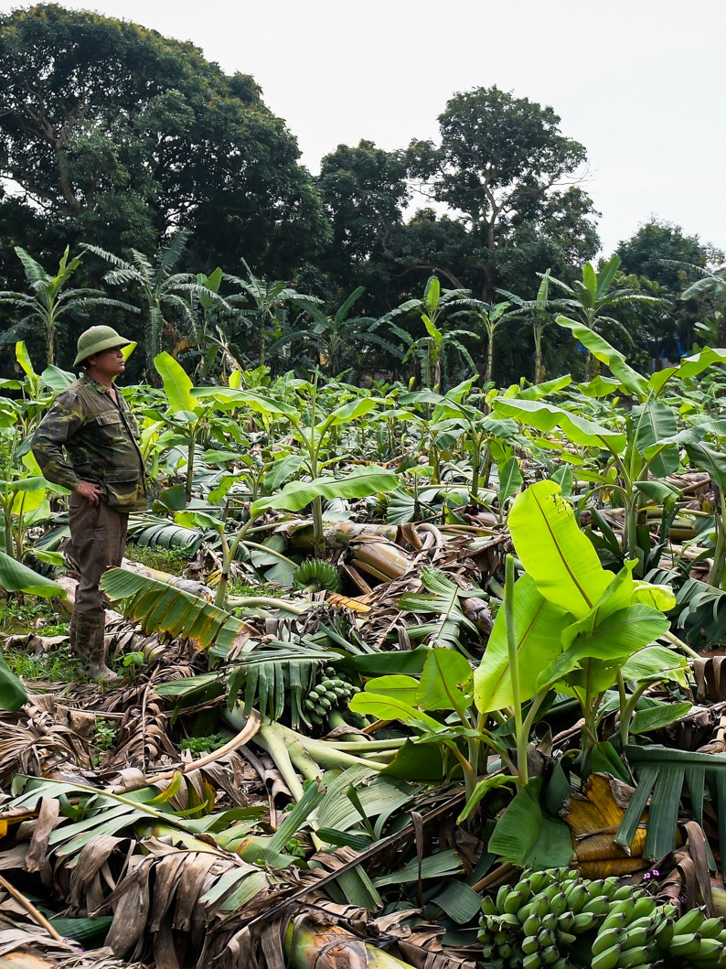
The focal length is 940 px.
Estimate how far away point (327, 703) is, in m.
4.000
